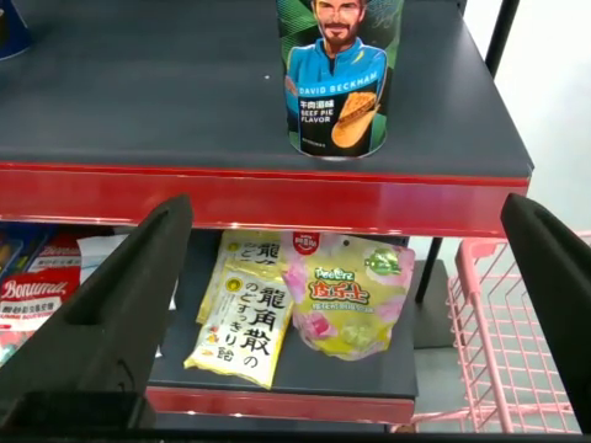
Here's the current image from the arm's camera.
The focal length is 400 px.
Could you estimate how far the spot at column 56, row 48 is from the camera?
15.2 inches.
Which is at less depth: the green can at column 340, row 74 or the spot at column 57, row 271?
The green can at column 340, row 74.
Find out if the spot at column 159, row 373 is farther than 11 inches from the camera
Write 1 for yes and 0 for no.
1
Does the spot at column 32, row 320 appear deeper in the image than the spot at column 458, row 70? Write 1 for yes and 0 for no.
1
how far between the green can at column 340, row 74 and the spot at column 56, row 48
12.6 inches.
